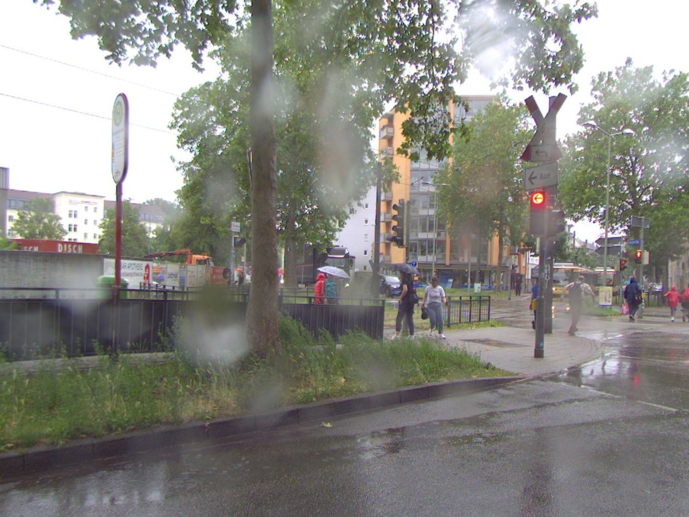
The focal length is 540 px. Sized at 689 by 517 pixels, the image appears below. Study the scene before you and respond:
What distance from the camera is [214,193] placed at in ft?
93.2

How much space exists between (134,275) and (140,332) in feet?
54.6

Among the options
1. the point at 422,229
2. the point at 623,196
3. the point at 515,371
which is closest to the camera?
the point at 515,371

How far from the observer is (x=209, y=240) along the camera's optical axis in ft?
191

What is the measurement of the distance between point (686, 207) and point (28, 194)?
186ft

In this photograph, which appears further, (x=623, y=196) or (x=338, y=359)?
(x=623, y=196)

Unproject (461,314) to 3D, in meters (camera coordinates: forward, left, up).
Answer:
(19.21, -4.13, -1.92)

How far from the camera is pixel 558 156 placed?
1061cm

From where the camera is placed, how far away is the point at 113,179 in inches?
287

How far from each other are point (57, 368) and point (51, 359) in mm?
308

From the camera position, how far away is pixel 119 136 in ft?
23.4

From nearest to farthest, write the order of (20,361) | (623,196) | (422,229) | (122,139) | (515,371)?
1. (20,361)
2. (122,139)
3. (515,371)
4. (623,196)
5. (422,229)

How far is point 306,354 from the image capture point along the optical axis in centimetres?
712

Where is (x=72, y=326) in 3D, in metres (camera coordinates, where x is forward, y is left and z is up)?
(6.87, 3.50, -0.84)

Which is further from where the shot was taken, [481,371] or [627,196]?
[627,196]

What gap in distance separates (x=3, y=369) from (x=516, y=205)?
9.10 metres

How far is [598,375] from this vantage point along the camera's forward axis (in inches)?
1046

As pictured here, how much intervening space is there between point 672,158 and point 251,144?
4108 cm

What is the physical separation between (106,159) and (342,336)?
14.0 ft

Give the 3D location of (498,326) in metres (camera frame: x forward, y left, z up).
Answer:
(16.49, -4.65, -1.98)

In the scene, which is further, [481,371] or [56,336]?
[481,371]

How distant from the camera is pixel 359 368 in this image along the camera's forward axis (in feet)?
24.1

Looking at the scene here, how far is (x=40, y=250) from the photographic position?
17.2 meters
